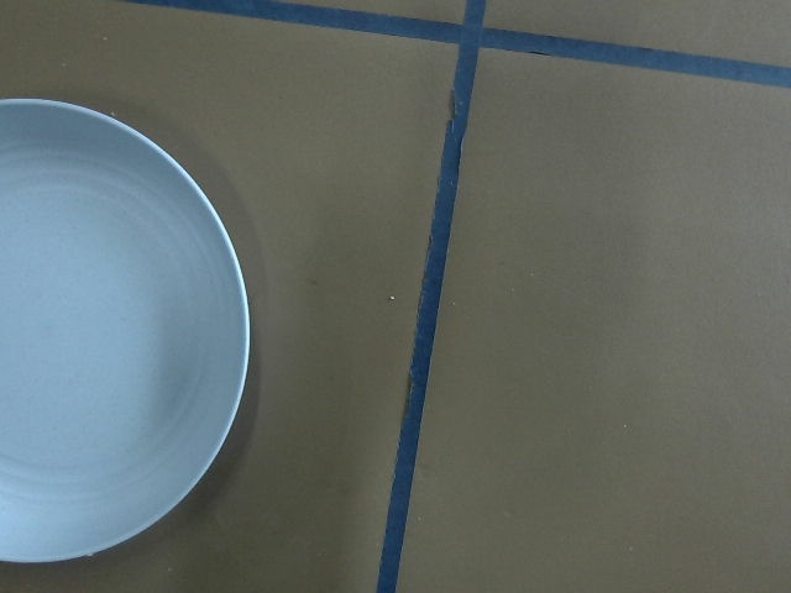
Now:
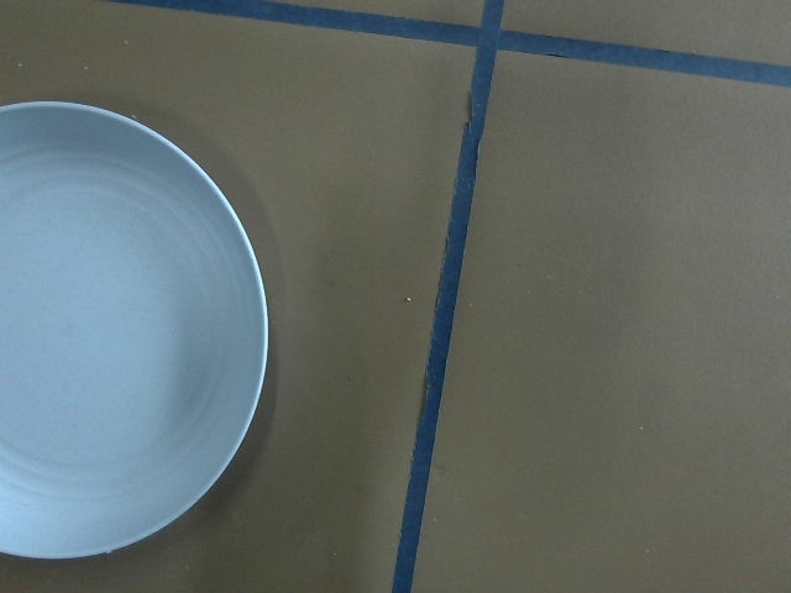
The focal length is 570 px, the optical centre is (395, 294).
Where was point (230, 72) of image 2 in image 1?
[211, 69]
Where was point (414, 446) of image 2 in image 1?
[398, 445]
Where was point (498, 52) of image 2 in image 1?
[481, 50]
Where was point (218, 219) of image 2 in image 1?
[199, 218]
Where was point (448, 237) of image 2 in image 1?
[431, 236]
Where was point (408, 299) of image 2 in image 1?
[391, 298]
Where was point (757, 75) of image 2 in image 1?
[737, 74]
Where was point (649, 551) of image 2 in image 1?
[633, 548]
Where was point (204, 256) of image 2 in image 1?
[185, 255]
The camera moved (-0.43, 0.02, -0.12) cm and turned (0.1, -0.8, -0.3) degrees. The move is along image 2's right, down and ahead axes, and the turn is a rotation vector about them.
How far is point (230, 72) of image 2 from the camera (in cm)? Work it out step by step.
In image 1: (211, 69)
Lens distortion: small
Without the rotation = (211, 69) rotated by (-0.1, 0.8, 0.3) degrees = (221, 70)
Shift in x = 221 - 230 = -9 px, too small to triangulate
Estimated depth ≈ 29.9 cm
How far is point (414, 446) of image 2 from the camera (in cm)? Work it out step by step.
In image 1: (398, 445)
Lens distortion: small
Without the rotation = (398, 445) rotated by (-0.1, 0.8, 0.3) degrees = (405, 446)
Shift in x = 405 - 414 = -9 px, too small to triangulate
Estimated depth ≈ 30.0 cm
